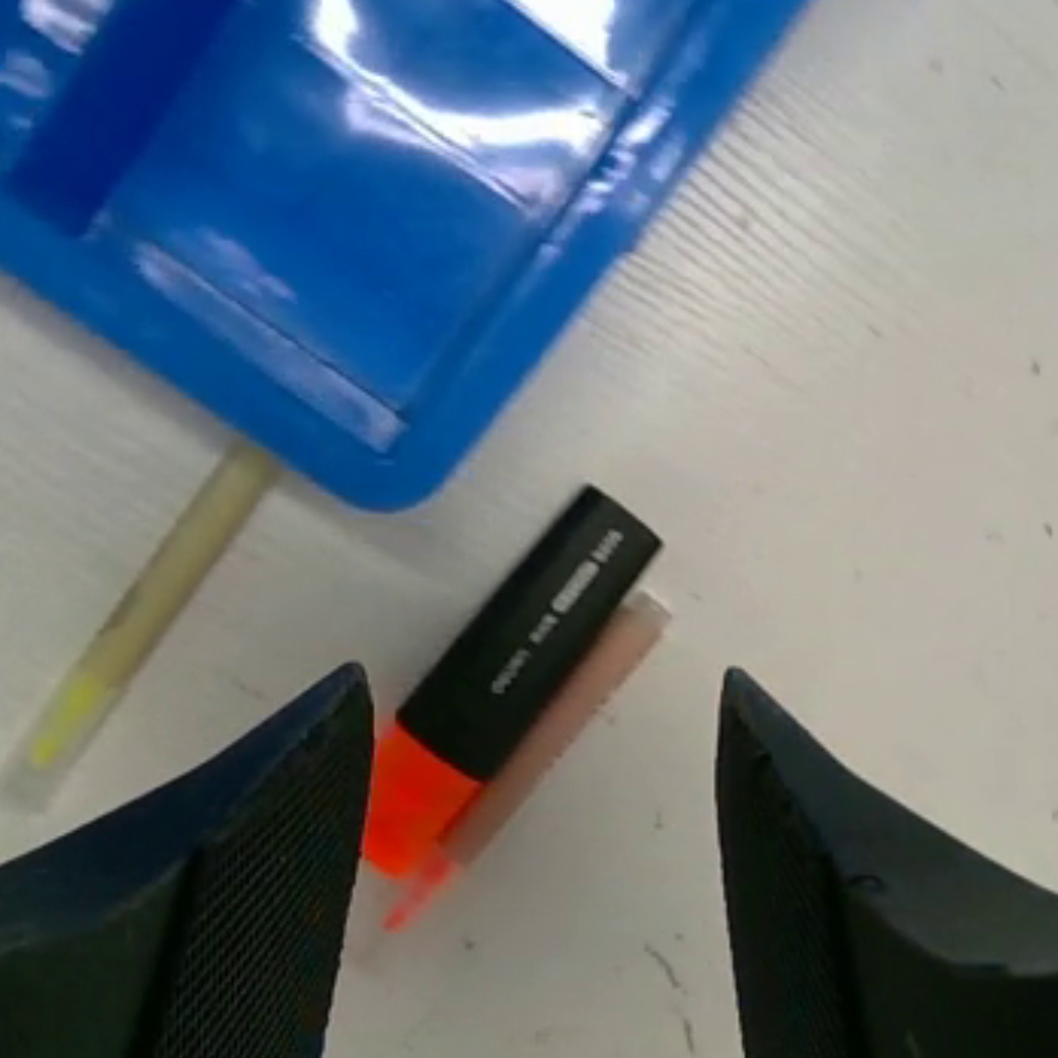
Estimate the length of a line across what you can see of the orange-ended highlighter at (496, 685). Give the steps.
True size ≈ 2.5 cm
Endpoints: (452, 651), (535, 716)
Size in the image = √((535 - 452)² + (716 - 651)²) = 105 px
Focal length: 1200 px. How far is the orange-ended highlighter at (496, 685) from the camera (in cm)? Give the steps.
Distance from the camera = focal length · true size / size in the image = 1200 · 2.5 / 105 = 28.6 cm
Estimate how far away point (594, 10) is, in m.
0.26
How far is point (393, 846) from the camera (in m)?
0.28
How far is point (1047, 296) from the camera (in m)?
0.29
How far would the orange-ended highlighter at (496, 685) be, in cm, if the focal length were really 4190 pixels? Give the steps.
Distance from the camera = focal length · true size / size in the image = 4190 · 2.5 / 105 = 99.8 cm
